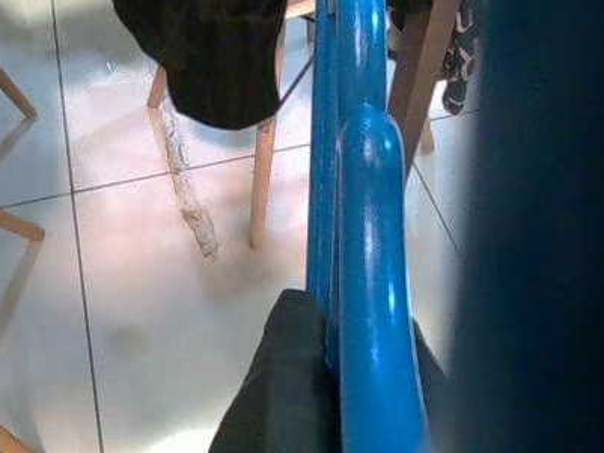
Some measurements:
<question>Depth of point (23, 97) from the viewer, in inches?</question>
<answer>43.6 inches</answer>
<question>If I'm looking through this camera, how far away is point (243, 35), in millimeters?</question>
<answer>655 millimeters</answer>
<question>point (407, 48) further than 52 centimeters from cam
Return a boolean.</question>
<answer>True</answer>
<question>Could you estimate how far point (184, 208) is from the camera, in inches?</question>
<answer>38.5 inches</answer>
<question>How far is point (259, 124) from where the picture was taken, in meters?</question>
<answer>0.818 meters</answer>
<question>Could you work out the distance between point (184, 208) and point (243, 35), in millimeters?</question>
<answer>391 millimeters</answer>
